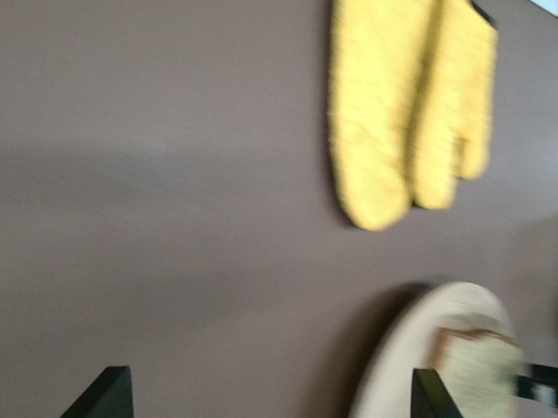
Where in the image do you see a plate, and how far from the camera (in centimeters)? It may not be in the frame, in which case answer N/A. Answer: <388, 408>, 43.7 centimeters
